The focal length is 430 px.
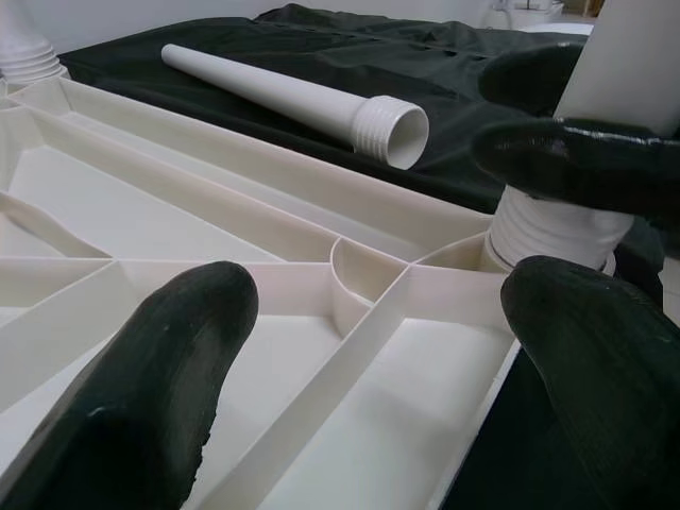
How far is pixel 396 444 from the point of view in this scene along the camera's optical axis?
13.9 centimetres

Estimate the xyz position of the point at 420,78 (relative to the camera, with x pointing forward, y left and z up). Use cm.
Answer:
(43.1, -7.7, 17.5)

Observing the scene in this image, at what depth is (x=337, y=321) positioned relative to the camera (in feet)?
0.598

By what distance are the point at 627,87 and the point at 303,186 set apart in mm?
170

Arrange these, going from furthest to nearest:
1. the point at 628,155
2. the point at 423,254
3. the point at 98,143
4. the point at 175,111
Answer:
the point at 175,111, the point at 98,143, the point at 423,254, the point at 628,155

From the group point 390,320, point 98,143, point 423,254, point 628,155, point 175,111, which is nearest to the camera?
point 628,155

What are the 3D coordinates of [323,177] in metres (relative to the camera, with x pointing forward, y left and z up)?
(0.248, 0.011, 0.043)

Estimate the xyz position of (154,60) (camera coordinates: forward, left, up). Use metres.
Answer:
(0.476, 0.209, 0.213)

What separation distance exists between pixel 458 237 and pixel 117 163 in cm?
22.0

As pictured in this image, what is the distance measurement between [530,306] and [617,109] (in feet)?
0.290

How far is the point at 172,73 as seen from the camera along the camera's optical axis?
44.8cm

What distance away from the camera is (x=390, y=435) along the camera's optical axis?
14.2cm

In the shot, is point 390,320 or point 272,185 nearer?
point 390,320

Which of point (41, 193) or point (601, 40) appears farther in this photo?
point (41, 193)

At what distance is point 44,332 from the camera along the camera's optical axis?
163 mm

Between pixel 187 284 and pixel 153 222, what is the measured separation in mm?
184

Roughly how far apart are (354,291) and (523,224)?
7.8 centimetres

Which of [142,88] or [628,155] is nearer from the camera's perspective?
[628,155]

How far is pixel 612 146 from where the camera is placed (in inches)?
4.98

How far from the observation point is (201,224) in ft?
0.799

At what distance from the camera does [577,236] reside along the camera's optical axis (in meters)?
0.161

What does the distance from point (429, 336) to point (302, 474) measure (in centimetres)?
7.4

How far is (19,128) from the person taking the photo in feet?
1.017
